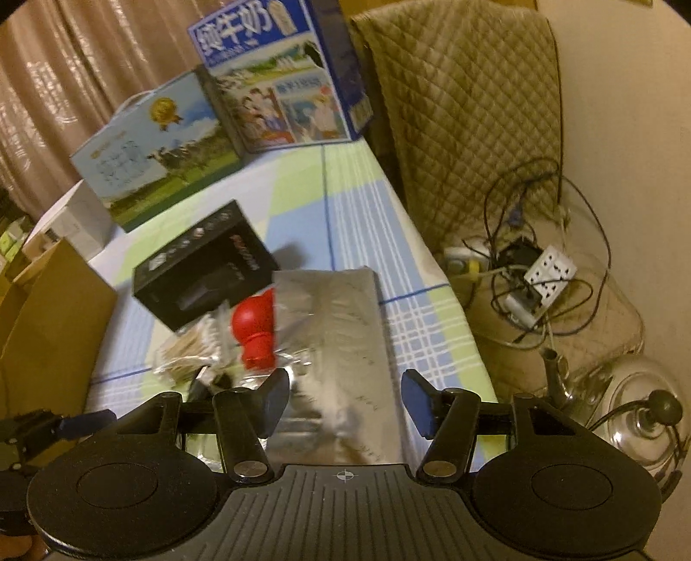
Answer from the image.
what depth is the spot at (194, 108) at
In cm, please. 39.5 cm
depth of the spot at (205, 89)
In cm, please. 38.1 cm
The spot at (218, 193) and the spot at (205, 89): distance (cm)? 17.6 cm
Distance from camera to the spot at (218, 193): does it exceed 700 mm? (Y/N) N
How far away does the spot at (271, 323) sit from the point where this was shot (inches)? 9.5 in
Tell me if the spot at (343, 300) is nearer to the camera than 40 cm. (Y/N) Y
